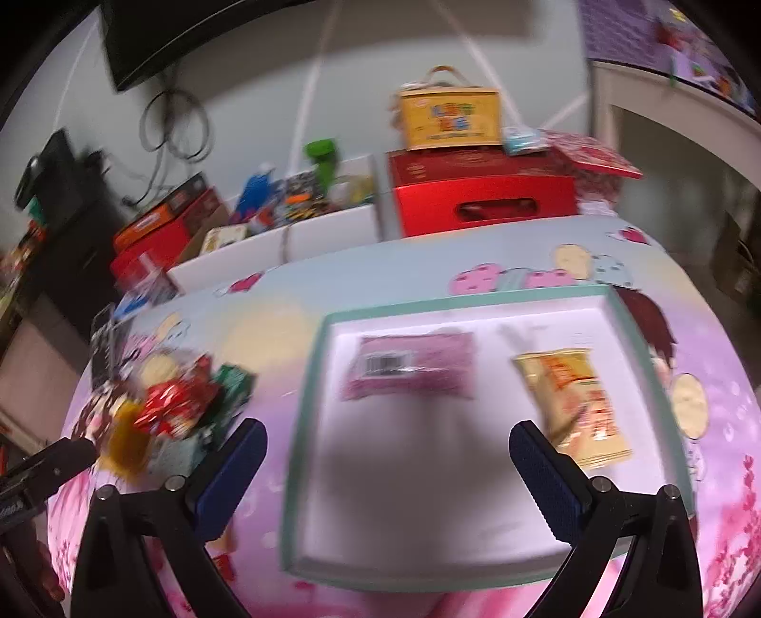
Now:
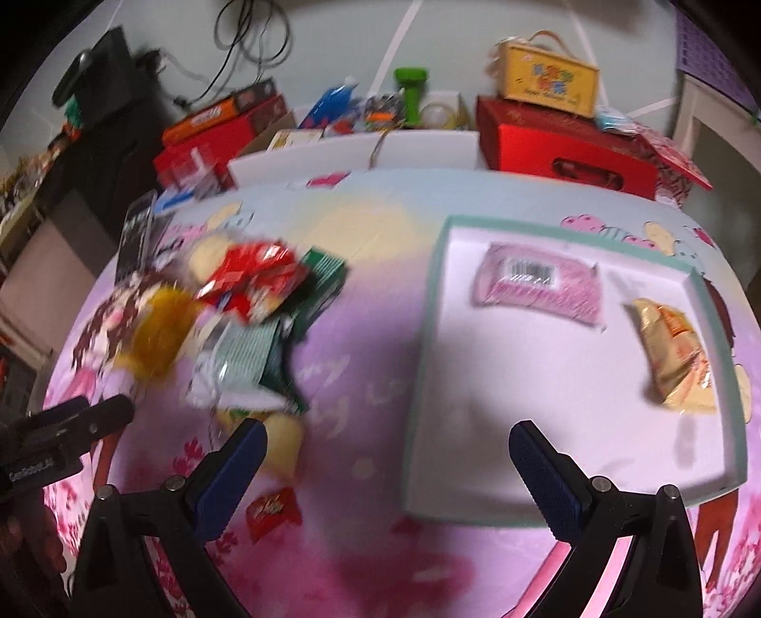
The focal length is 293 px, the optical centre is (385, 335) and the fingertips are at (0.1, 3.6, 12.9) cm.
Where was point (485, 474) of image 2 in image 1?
[364, 542]
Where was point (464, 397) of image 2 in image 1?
[341, 481]
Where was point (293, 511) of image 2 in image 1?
[228, 570]
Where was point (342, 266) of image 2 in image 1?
[246, 377]
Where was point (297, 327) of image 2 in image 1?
[215, 434]
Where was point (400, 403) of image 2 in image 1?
[292, 489]
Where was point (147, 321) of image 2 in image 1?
[116, 431]
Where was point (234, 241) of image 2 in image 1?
[170, 361]
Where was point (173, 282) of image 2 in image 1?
[133, 396]
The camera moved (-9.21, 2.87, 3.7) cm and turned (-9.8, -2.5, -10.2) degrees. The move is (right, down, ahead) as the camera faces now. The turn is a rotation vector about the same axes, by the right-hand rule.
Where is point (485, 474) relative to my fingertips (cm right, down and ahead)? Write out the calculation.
Same point in image 1: (364, 542)
Lens distortion: too large to triangulate
Depth ≈ 15.2 cm
Right of the camera ≈ 5.9 cm
Down from the camera ≈ 8.2 cm
Offset = (right, down, depth) − fingertips = (5.9, 8.2, 15.2) − (0.1, 3.6, 12.9) = (5.8, 4.6, 2.3) cm
Between the fingers? no
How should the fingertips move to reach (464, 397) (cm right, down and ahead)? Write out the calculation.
Same point in image 1: (341, 481)
Lens distortion: too large to triangulate
Depth ≈ 18.0 cm
Right of the camera ≈ 5.1 cm
Down from the camera ≈ 3.9 cm
Offset = (right, down, depth) − fingertips = (5.1, 3.9, 18.0) − (0.1, 3.6, 12.9) = (5.0, 0.3, 5.1) cm
Between the fingers? no
